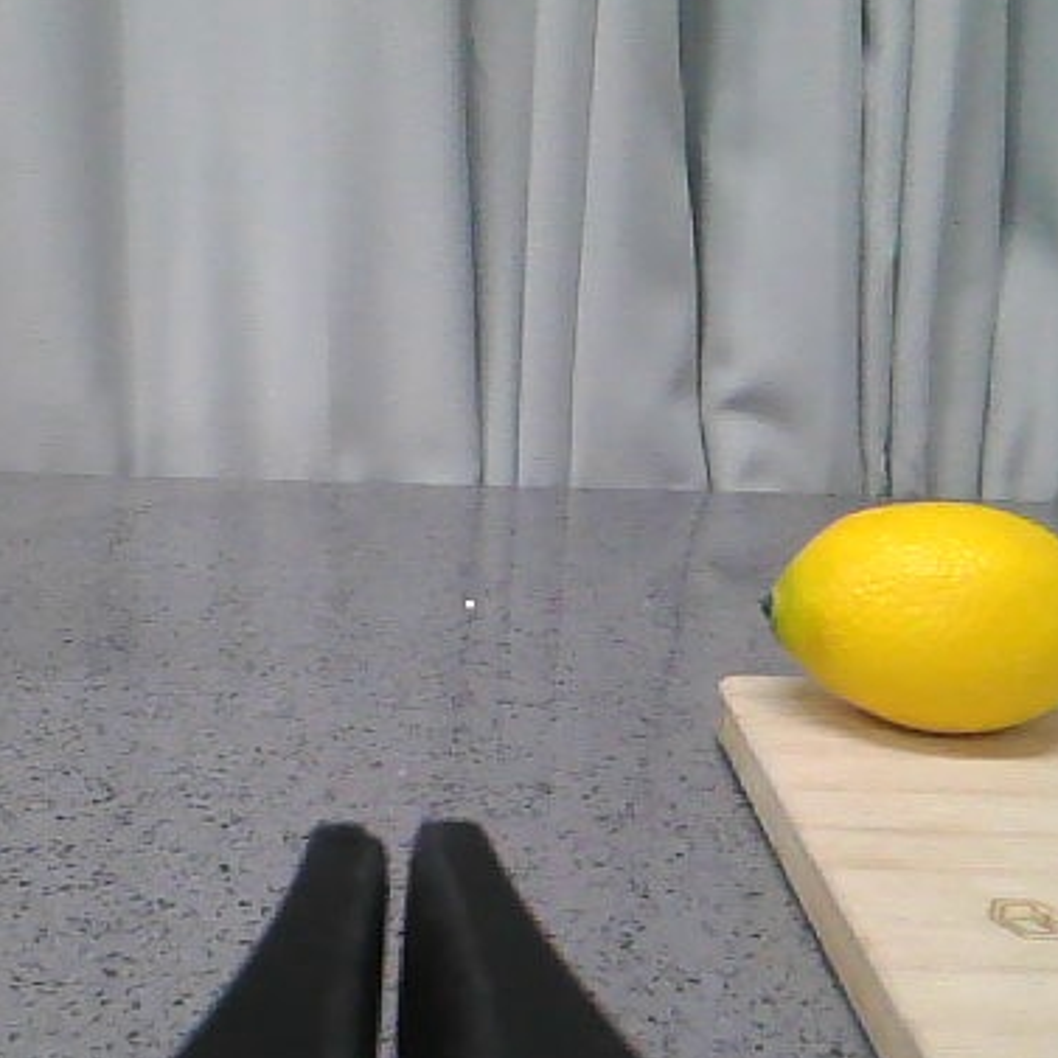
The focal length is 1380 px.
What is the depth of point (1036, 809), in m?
0.350
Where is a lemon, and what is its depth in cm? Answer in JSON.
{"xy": [955, 618], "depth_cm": 36.5}
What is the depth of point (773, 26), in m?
0.687
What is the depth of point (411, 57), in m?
0.695
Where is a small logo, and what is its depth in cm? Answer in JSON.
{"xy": [1025, 919], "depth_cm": 30.0}
